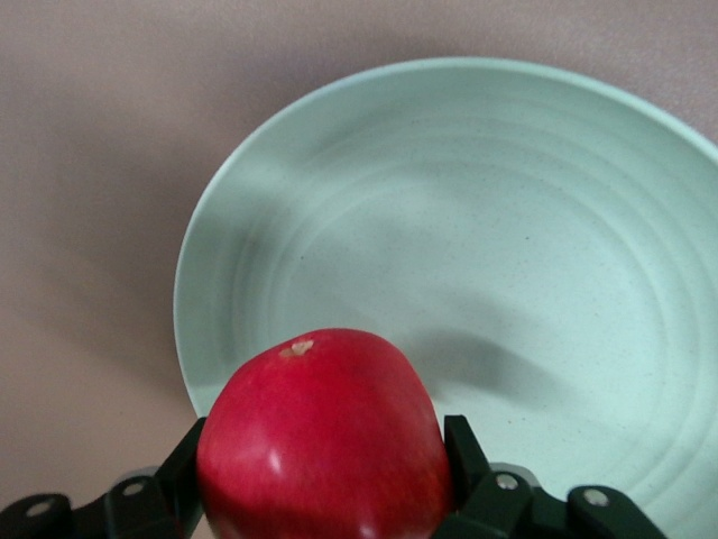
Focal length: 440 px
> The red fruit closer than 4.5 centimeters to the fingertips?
No
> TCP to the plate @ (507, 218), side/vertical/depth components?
Right by 6.2 centimeters, up by 7.9 centimeters, back by 0.2 centimeters
